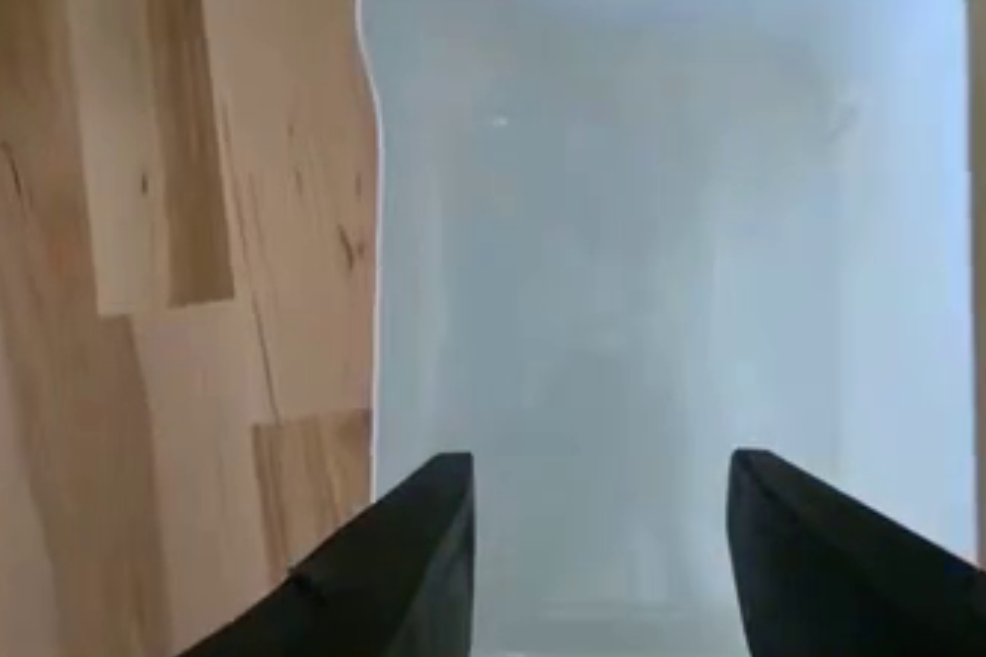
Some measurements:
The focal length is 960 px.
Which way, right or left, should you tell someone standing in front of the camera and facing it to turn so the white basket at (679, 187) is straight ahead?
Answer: left
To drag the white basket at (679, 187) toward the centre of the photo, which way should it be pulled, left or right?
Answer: left
